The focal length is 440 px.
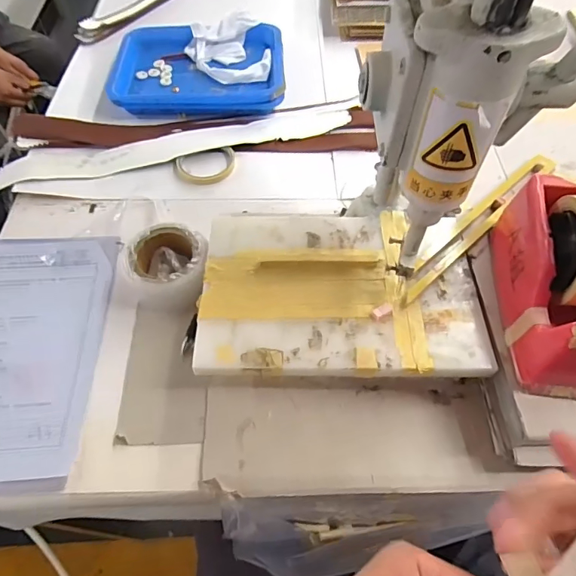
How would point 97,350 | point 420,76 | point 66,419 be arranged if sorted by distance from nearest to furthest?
point 420,76 < point 66,419 < point 97,350

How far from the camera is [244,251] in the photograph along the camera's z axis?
506 millimetres

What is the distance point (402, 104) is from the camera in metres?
0.308

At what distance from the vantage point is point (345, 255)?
19.68 inches

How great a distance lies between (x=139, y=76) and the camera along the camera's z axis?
0.746 metres

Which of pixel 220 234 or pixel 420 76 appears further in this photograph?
pixel 220 234

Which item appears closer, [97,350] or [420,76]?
[420,76]

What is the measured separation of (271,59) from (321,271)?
1.491 feet

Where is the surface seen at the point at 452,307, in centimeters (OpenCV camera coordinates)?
(17.4, 2.1, 46.6)

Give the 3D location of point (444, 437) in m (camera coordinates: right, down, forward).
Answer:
(0.162, 0.155, 0.458)

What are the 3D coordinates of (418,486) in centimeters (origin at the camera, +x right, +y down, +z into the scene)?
(12.8, 19.5, 43.5)

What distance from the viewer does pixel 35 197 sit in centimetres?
62.0

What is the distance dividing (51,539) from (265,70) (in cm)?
79.3

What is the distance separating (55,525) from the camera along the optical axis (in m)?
0.643

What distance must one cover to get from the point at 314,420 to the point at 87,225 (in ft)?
1.303

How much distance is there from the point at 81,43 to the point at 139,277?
0.576 meters

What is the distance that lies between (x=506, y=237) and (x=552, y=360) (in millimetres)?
157

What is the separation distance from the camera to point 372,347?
44.1 cm

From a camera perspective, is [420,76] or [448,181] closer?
[420,76]

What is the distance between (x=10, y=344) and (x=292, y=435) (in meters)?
0.341

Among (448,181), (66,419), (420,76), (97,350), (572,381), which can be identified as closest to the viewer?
(420,76)

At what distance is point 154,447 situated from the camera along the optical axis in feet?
1.464

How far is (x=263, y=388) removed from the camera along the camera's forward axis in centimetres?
48.0
